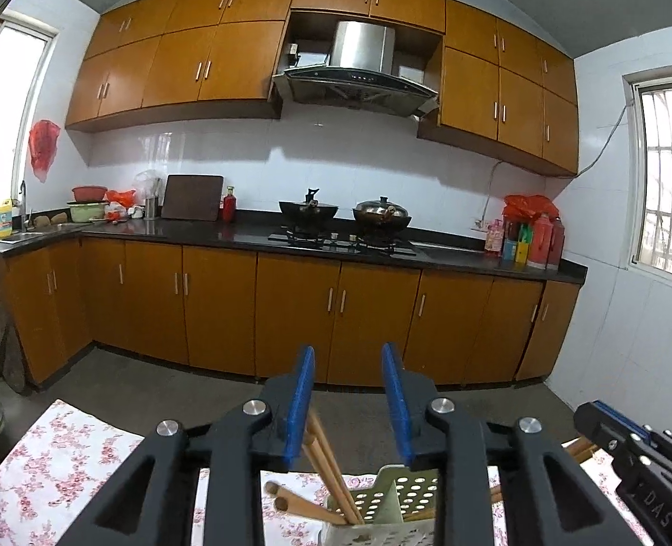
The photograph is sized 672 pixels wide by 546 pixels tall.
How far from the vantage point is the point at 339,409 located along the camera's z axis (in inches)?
52.31

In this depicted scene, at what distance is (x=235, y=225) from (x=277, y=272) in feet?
1.743

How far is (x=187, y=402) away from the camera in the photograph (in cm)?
117.9

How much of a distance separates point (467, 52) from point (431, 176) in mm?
860

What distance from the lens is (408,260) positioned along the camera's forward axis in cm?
129.6

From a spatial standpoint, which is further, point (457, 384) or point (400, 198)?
point (400, 198)

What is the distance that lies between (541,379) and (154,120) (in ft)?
10.560

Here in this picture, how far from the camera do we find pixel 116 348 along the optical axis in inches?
55.81

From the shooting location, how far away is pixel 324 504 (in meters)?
0.283

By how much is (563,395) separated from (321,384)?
1.577 meters

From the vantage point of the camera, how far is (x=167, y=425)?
6.7 centimetres

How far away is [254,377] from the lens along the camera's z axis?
144.6cm

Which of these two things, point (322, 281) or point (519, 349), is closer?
point (322, 281)

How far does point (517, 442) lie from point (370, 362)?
1423 millimetres

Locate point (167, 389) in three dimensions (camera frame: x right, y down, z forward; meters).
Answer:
(-0.867, 0.587, 1.231)

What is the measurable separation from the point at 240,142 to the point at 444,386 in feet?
6.332

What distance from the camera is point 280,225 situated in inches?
68.71

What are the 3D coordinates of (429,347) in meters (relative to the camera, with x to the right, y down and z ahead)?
(0.476, 0.380, 1.412)

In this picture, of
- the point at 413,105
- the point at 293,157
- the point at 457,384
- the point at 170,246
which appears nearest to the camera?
the point at 170,246

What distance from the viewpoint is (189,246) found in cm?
122.8

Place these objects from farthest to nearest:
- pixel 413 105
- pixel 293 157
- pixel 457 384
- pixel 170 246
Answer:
pixel 293 157 > pixel 457 384 > pixel 413 105 > pixel 170 246

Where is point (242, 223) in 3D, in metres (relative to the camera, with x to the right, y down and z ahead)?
(-0.556, -0.291, 1.663)

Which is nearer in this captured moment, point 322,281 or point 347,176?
point 322,281
